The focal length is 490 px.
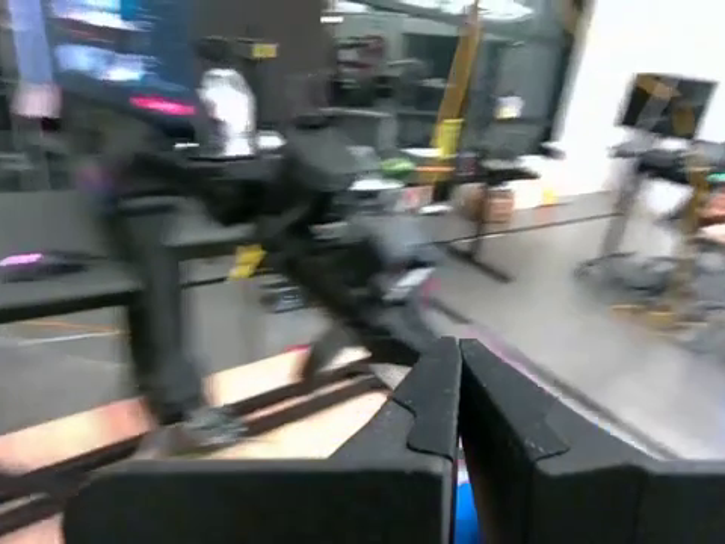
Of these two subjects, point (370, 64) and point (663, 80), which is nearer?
point (663, 80)

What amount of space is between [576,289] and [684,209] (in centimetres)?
88.3

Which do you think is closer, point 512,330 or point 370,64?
point 512,330

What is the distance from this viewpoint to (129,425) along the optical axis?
81.4 centimetres

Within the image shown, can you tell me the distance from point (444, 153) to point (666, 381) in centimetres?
185.1

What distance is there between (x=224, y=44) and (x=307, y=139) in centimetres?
109.0

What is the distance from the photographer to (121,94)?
1.066 meters

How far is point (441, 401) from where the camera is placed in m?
0.073

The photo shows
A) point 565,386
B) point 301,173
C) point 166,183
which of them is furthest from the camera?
point 565,386

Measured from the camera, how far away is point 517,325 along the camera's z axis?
2.785 meters

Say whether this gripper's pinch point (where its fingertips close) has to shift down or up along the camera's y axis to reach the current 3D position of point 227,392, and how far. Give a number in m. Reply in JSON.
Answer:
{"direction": "down", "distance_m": 0.196}

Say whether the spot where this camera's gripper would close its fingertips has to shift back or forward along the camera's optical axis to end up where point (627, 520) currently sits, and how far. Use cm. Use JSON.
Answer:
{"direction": "back", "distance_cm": 7.1}

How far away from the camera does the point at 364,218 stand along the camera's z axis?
0.382m

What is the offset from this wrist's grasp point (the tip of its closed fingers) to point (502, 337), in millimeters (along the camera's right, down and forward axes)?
(757, 347, 2543)

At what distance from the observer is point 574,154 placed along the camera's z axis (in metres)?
5.148

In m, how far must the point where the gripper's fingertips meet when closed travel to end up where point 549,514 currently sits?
0.056

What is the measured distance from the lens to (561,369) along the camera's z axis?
2406mm

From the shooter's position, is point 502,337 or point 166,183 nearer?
point 166,183

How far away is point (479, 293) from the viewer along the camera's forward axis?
10.224ft

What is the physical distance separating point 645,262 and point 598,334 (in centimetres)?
120.3

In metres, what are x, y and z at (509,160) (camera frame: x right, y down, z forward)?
(0.949, -0.713, 3.055)

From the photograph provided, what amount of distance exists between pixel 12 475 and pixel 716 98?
10.884 feet

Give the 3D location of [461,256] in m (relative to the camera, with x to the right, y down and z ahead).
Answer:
(0.760, -0.121, 3.670)

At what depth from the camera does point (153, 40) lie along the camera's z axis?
0.981m

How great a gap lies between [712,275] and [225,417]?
349.0 centimetres

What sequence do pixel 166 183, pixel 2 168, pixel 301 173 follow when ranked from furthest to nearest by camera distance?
pixel 2 168 > pixel 166 183 > pixel 301 173

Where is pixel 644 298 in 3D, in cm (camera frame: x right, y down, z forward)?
(192.4, 18.1, 314.4)
